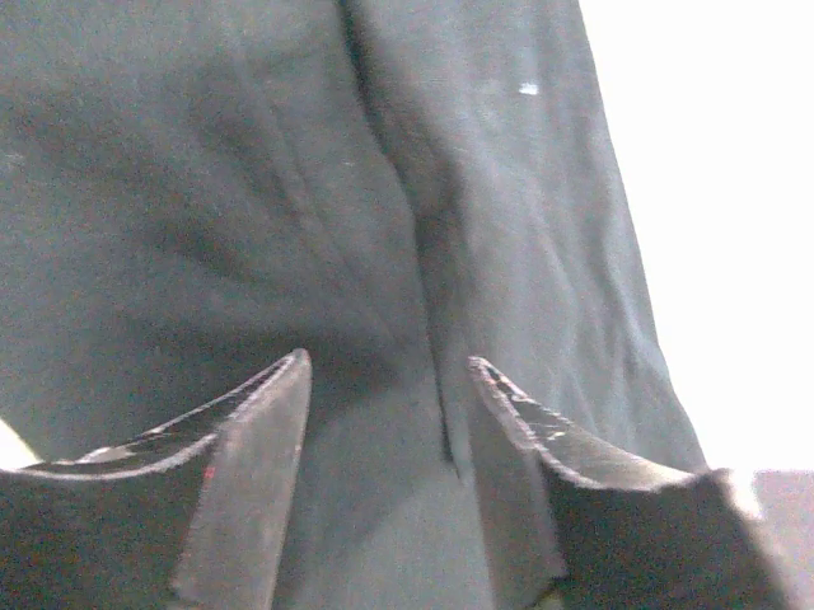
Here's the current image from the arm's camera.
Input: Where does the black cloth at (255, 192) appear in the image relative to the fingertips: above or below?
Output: In the image, the black cloth at (255, 192) is above the fingertips.
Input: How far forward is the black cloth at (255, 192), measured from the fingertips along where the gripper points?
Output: The fingertips would come level with the black cloth at (255, 192) after a forward move of 3.5 cm.
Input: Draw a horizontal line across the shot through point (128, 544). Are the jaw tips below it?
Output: No.
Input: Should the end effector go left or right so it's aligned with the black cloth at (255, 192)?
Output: Horizontally, the black cloth at (255, 192) is offset from the gripper to the left.
